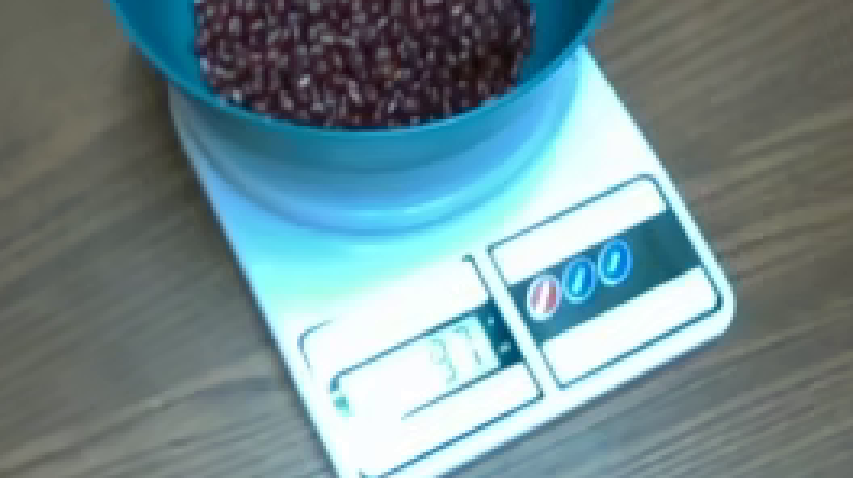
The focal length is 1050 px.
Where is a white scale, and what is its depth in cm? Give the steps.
Position in the image: (476, 285)
Edges: (261, 306), (635, 130)
Span in the image = √((635 - 261)² + (306 - 130)²) = 413 px
True span ≈ 15.0 cm
Distance = focal length × true span / span in the image = 1050 × 15.0 / 413 = 38.1 cm
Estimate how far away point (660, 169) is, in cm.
38.2
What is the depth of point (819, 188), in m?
0.403
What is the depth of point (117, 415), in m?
0.369
